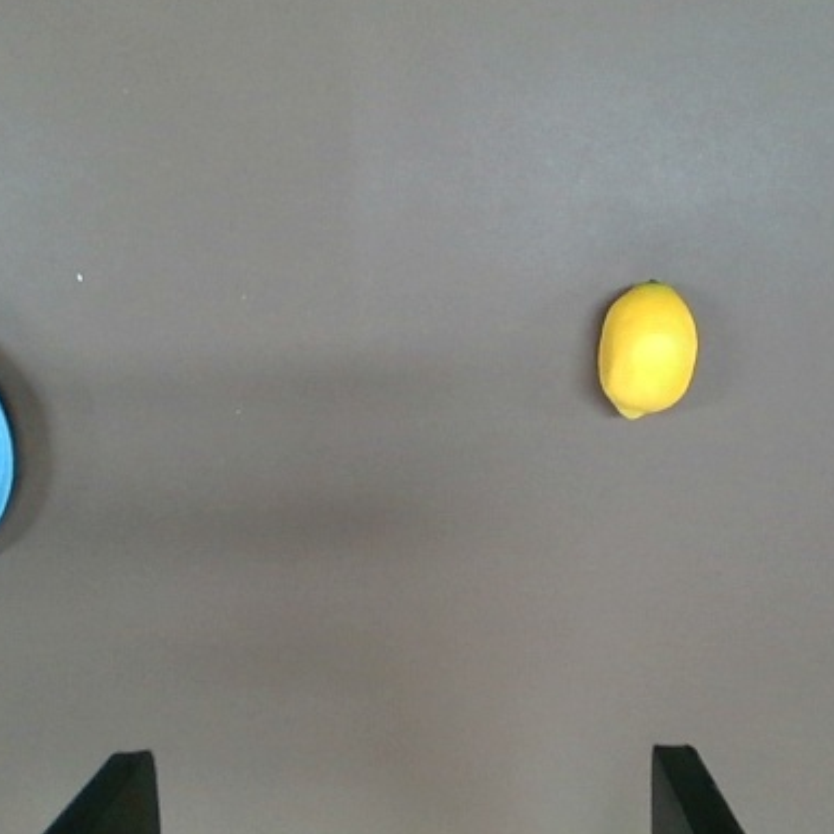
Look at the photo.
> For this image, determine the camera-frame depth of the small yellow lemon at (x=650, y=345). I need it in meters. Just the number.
0.531
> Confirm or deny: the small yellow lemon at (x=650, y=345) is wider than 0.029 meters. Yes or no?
Yes.
